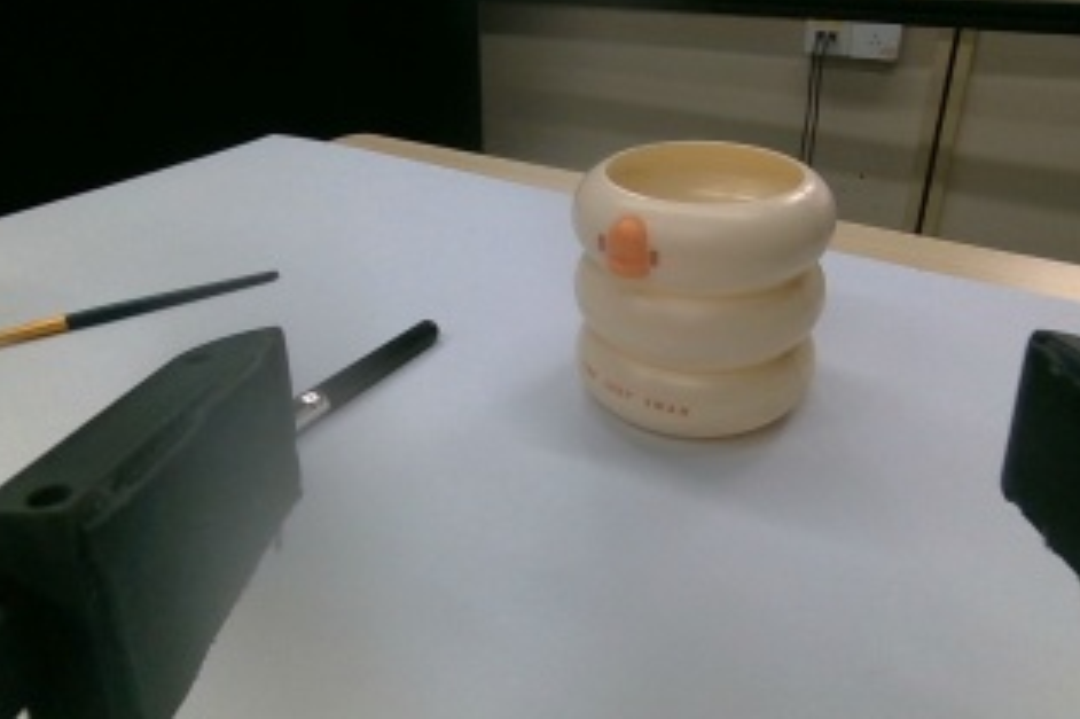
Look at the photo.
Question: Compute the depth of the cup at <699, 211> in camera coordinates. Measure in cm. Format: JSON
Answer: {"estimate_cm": 25.8}

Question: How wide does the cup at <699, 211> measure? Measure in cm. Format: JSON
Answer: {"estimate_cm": 9.5}

